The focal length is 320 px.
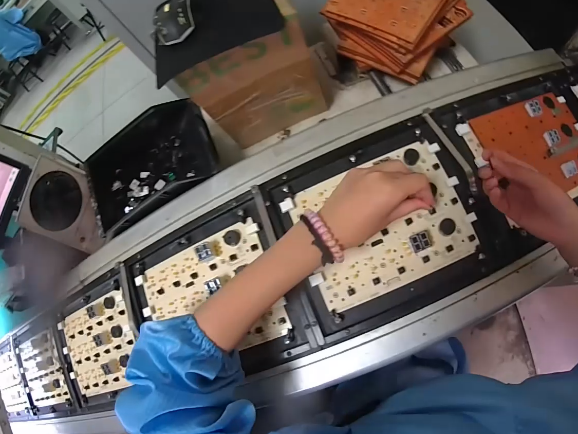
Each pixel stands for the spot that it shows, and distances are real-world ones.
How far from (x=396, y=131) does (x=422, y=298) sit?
22.5cm

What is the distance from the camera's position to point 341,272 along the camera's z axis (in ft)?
1.27

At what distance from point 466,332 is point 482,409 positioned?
0.87 m

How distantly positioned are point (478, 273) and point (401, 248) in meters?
0.11

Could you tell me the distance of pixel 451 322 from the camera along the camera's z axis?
32.7 centimetres

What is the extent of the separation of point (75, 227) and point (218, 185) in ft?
1.06

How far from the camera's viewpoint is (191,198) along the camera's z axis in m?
0.46

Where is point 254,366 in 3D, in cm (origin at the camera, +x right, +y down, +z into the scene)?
(-4.9, 19.9, 38.8)

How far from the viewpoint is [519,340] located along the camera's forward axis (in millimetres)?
859

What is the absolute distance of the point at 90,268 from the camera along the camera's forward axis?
0.51m

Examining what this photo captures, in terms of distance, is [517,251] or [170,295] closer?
[517,251]

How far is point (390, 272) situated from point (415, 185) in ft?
0.42

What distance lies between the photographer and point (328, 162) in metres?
0.42

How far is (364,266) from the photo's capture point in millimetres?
383

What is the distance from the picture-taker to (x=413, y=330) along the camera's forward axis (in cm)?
33.9

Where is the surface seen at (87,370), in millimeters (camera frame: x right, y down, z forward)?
(-405, 285, 471)

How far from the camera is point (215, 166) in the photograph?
0.47 metres

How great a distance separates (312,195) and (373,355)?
0.22 meters

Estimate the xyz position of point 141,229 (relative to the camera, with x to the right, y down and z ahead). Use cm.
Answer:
(-24.6, 1.5, 48.3)
